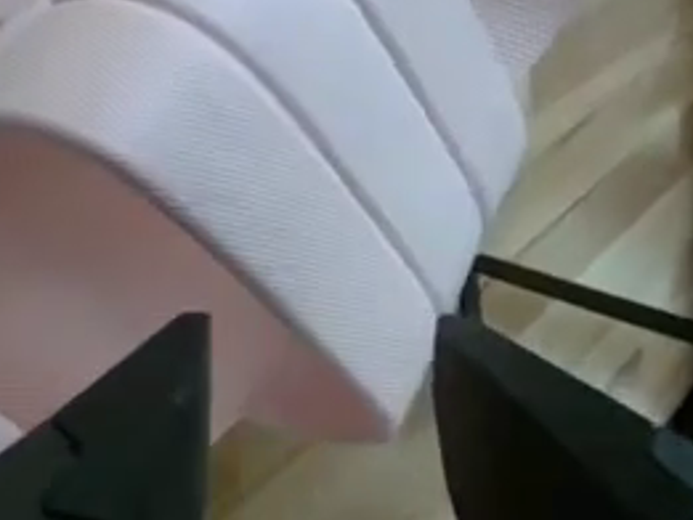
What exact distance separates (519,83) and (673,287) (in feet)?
1.277

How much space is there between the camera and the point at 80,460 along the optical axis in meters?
0.065

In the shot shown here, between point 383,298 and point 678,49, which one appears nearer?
point 383,298

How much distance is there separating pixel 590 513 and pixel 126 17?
0.084m

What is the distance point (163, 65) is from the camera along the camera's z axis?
0.369 feet

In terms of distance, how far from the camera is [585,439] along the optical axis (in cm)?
7.6

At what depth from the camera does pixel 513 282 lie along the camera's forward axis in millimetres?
338

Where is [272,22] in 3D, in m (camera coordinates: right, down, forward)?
(-0.011, -0.034, 0.122)

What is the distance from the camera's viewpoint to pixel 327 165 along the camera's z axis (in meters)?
0.129

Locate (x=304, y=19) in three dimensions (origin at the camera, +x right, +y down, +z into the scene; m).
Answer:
(-0.006, -0.036, 0.126)

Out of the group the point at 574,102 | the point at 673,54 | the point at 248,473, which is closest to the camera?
the point at 248,473

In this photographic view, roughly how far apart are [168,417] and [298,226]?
0.181ft

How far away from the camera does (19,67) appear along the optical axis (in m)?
0.110

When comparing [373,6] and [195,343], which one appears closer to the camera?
[195,343]

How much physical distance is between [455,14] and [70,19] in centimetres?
6.9

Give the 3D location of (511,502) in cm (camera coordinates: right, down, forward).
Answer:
(1.5, 2.3, 8.5)

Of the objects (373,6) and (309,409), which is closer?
(373,6)

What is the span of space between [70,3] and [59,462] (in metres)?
0.074

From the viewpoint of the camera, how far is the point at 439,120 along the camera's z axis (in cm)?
15.0

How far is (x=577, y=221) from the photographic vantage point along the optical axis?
419 mm

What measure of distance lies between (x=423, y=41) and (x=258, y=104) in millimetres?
38

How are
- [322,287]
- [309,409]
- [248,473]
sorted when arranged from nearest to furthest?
1. [322,287]
2. [309,409]
3. [248,473]

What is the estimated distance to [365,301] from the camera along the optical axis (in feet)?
0.457
